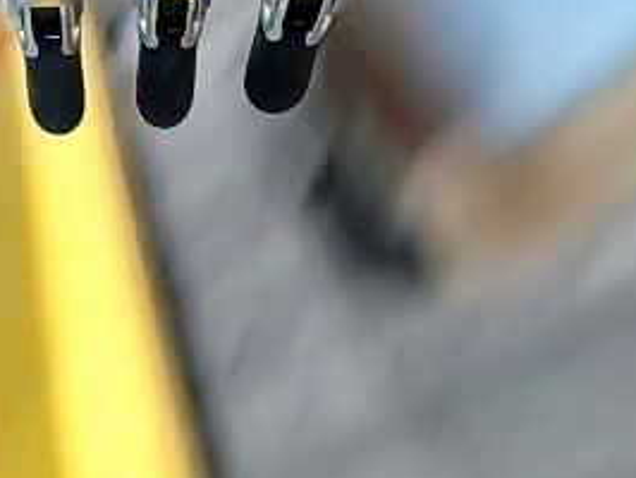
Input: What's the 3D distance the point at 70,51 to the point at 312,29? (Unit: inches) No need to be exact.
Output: 2 in
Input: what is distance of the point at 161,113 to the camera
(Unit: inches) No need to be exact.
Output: 8 in
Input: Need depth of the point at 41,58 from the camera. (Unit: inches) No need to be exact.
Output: 7 in
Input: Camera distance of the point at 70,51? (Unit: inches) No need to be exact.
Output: 7 in
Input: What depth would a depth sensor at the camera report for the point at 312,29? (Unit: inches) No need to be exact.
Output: 7 in
